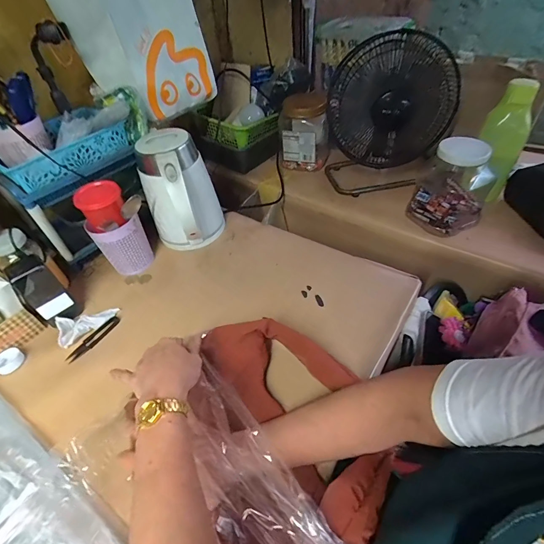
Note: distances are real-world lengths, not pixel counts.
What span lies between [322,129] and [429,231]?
0.402 meters

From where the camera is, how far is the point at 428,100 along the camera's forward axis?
0.711 m

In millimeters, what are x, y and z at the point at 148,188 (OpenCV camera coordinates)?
(-244, -165, 639)

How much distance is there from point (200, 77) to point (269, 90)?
219 millimetres

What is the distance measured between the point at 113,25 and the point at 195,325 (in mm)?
569

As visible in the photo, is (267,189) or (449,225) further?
(267,189)

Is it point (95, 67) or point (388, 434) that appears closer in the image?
point (388, 434)

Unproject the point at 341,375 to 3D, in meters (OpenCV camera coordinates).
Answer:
(0.096, 0.142, 0.446)

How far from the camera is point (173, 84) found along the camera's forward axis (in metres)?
0.702

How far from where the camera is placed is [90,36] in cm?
60.4

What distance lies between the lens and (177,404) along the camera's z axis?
0.328m

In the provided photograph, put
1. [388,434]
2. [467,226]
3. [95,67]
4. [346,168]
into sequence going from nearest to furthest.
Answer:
[388,434]
[95,67]
[467,226]
[346,168]

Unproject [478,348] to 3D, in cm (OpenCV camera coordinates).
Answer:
(33.3, 12.3, 52.2)

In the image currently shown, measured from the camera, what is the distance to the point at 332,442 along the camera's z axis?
35.7 centimetres

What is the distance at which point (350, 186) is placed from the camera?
921 millimetres

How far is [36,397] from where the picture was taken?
0.503 metres

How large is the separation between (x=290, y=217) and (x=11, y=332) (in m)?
0.681

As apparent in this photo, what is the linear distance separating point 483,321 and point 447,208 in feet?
0.835

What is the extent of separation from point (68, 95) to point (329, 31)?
0.667m

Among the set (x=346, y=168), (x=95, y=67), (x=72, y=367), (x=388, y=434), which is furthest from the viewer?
(x=346, y=168)

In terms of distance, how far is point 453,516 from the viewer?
22.5 cm

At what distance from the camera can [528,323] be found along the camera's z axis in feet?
1.694

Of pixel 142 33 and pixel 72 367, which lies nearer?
pixel 72 367
